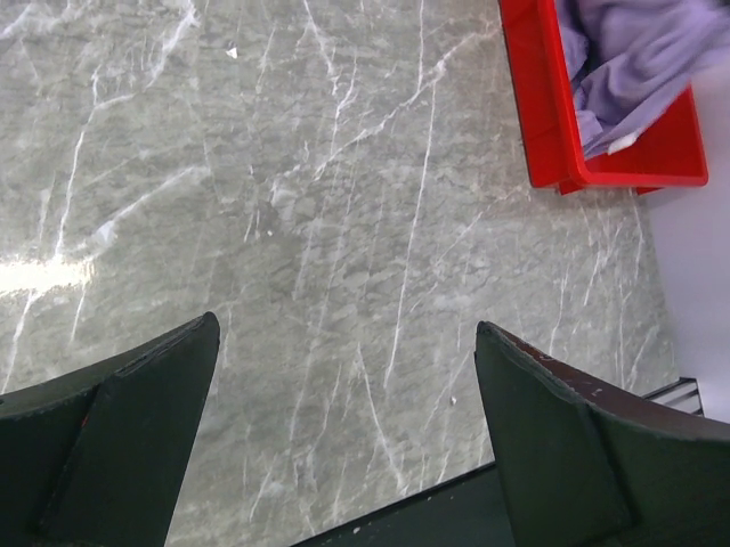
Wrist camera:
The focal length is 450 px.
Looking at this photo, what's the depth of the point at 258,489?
About 35 centimetres
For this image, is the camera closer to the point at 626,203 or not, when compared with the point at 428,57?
No
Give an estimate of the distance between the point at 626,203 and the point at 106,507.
About 72 centimetres
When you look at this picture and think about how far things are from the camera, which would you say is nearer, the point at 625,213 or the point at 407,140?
The point at 407,140
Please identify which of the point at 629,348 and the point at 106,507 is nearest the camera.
The point at 106,507
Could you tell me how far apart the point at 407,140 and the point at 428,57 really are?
About 11 centimetres
